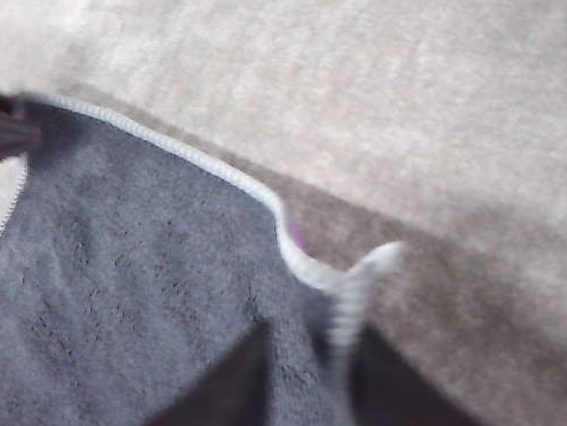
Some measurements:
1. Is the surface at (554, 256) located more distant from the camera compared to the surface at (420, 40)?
No
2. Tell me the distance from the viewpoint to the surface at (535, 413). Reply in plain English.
Roughly 10.9 centimetres from the viewpoint.
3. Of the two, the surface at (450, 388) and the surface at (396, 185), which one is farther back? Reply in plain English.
Farther: the surface at (396, 185)
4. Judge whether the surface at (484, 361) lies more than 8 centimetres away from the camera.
Yes
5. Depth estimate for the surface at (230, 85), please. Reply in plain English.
The camera is 20.5 centimetres from the surface at (230, 85).
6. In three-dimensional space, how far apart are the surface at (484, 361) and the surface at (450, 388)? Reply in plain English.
Straight line: 1.1 centimetres.
